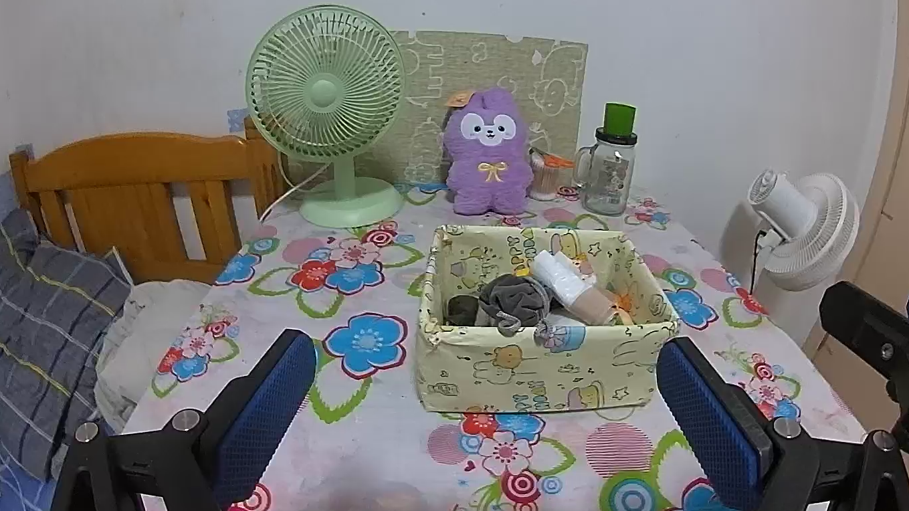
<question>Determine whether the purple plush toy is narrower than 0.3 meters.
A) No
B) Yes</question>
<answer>B)</answer>
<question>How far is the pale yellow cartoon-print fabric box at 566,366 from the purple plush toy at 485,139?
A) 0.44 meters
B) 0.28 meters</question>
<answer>A)</answer>
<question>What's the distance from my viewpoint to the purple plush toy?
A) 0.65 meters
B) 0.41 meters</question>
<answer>A)</answer>
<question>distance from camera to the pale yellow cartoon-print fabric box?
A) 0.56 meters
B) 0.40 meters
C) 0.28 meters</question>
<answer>C)</answer>
